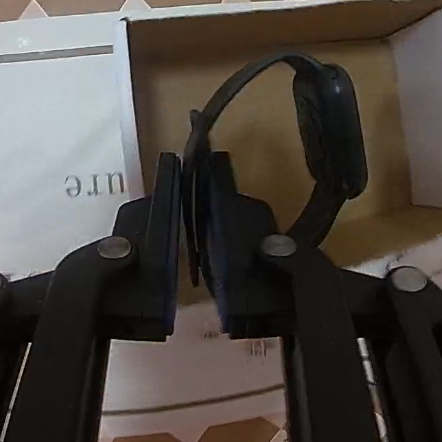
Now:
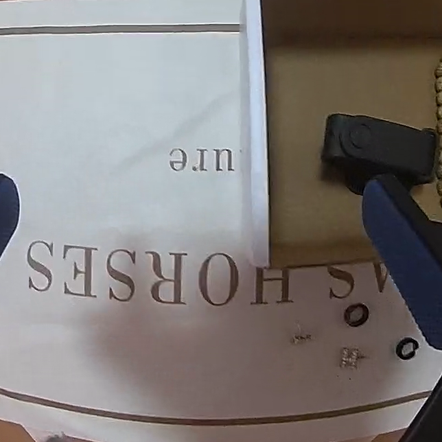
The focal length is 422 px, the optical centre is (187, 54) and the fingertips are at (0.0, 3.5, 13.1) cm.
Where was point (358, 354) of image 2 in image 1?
[265, 344]
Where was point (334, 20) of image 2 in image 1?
[212, 44]
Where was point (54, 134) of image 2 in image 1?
out of view
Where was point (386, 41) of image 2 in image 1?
[269, 51]
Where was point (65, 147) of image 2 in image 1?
out of view
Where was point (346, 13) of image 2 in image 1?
[223, 39]
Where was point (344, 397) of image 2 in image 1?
[260, 379]
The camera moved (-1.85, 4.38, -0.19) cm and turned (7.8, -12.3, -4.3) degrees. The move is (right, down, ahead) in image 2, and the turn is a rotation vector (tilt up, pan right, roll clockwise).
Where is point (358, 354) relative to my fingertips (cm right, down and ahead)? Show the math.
In image 1: (265, 344)
Lens distortion: large, but it has little effect on this depth
Without the rotation = (265, 344) rotated by (-7.8, 12.3, 4.3) degrees = (351, 472)
Parallax in y = 472 - 354 = 118 px
Pixels from centre = 472 - 54 = 418 px
Depth = (focal length * move down - pixels from centre * move ahead) / parallax = (422 * 4.38 - 418 * (-0.19)) / 118 = (1848.36 - (-79.42)) / 118 = 1927.78 / 118 = 16.3 cm
Right of the camera ~ 8.8 cm
Down from the camera ~ 15.4 cm
From the fingertips = (right, down, depth) - fingertips = (8.8, 15.4, 16.3) - (0.0, 3.5, 13.1) = (8.8, 11.9, 3.2) cm
Would closing now pinch that exact spot? no
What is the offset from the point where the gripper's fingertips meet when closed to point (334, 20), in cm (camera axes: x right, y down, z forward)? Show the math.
In image 1: (212, 44)
Lens distortion: small
Without the rotation = (212, 44) rotated by (-7.8, 12.3, 4.3) degrees = (305, 108)
Parallax in y = 108 - 20 = 88 px
Pixels from centre = 108 - 54 = 54 px
Depth = (focal length * move down - pixels from centre * move ahead) / parallax = (422 * 4.38 - 54 * (-0.19)) / 88 = (1848.36 - (-10.26)) / 88 = 1858.62 / 88 = 21.1 cm
Right of the camera ~ 7.7 cm
Down from the camera ~ -1.8 cm
From the fingertips = (right, down, depth) - fingertips = (7.7, -1.8, 21.1) - (0.0, 3.5, 13.1) = (7.7, -5.3, 8.0) cm
Would closing now pinch that exact spot? no
